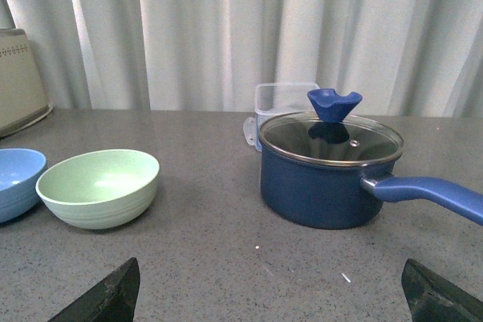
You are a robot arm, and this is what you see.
Would a person carrying the green bowl @ x=96, y=190 over to the dark blue saucepan @ x=328, y=178 have to move it toward the right or the left side of the photo?
[a] right
[b] left
[a]
Which way along the image's horizontal axis does the long blue handle @ x=451, y=195 need to go to meet the green bowl @ x=96, y=190? Choose left or right.
[a] right
[b] left
[b]
quick depth q: does the long blue handle @ x=451, y=195 need to go farther from the cam or closer to the cam to get to the green bowl @ x=96, y=190?
[a] closer
[b] farther
[b]
